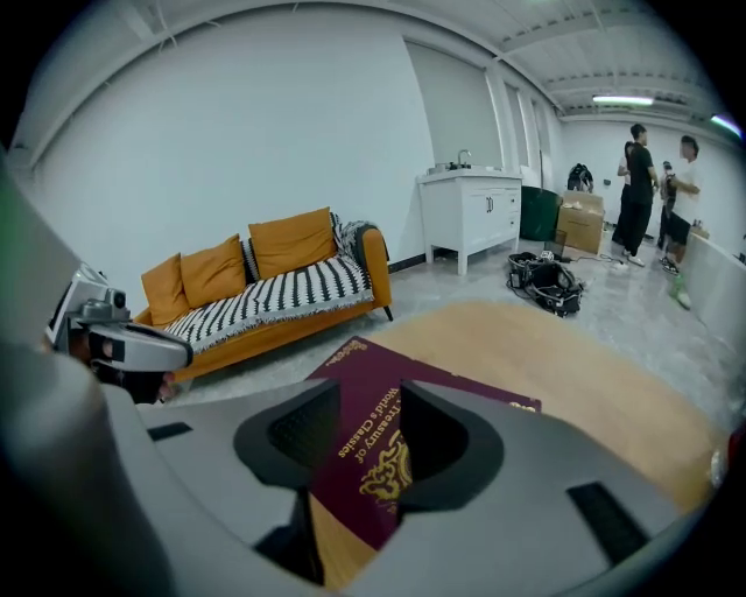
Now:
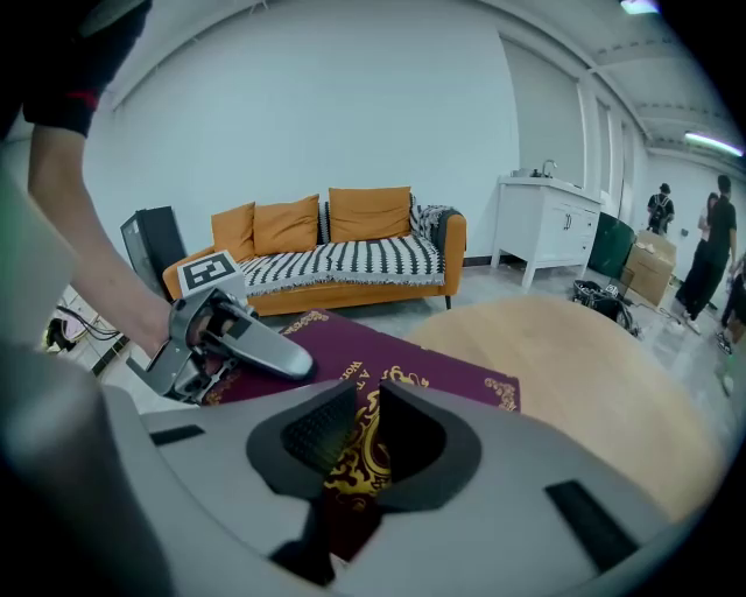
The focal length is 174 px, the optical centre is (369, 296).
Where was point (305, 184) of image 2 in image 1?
[227, 224]
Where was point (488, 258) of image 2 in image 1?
[423, 255]
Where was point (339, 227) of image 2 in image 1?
[265, 263]
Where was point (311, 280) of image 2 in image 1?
[243, 327]
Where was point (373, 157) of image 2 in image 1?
[288, 184]
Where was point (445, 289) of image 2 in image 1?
[379, 303]
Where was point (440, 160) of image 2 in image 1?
[355, 174]
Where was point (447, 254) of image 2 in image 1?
[370, 269]
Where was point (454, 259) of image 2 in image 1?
[378, 272]
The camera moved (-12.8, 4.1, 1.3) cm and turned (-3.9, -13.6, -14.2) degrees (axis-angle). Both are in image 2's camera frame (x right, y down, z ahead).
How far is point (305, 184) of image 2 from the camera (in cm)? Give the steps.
Match in image 1: (227, 224)
Lens distortion: too large to triangulate
Depth by eye ≈ 112.3 cm
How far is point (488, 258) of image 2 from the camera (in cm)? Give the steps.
Match in image 1: (423, 255)
Lens distortion: too large to triangulate
Depth by eye ≈ 146.9 cm
